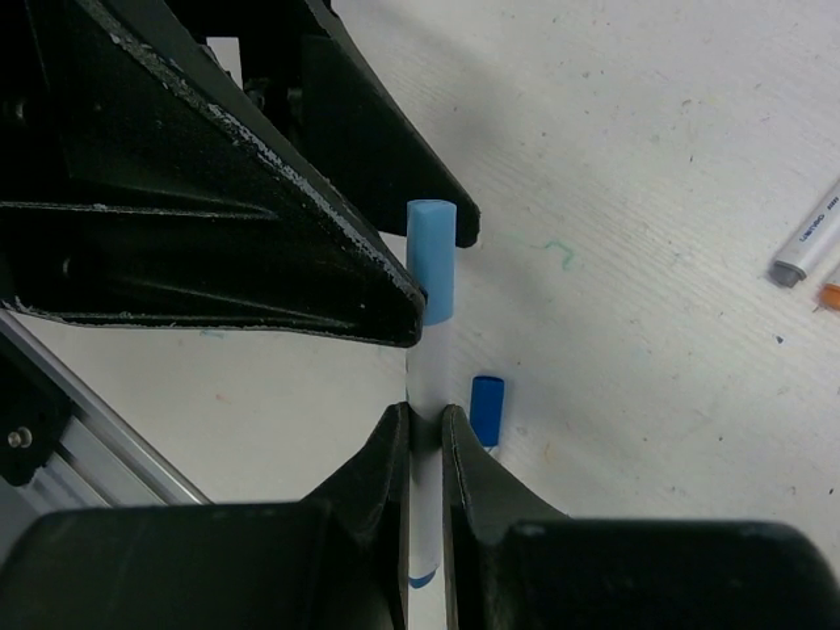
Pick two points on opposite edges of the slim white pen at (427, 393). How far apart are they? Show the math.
Real size ≈ 1.1 cm
Edges: (407, 393), (449, 394)
Size in pixels = √((449 − 407)² + (394 − 393)²) = 42 px
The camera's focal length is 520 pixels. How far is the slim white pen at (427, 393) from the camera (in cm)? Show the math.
Depth = focal length × real size ÷ size in pixels = 520 × 1.1 ÷ 42 = 13.6 cm
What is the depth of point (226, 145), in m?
0.09
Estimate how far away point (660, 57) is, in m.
0.22
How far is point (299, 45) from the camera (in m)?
0.14
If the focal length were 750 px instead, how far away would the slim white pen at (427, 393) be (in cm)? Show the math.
Depth = focal length × real size ÷ size in pixels = 750 × 1.1 ÷ 42 = 19.6 cm
